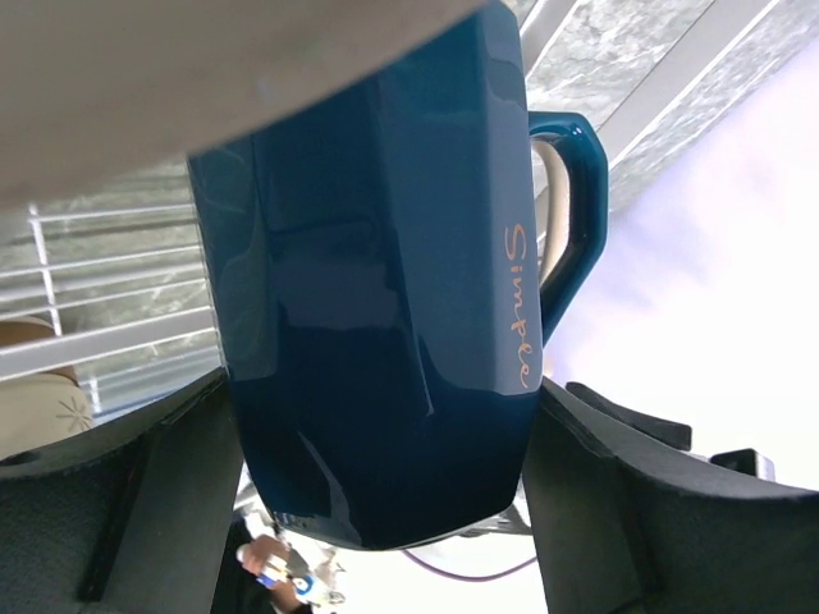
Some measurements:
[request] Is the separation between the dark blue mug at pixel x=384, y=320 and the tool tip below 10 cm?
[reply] yes
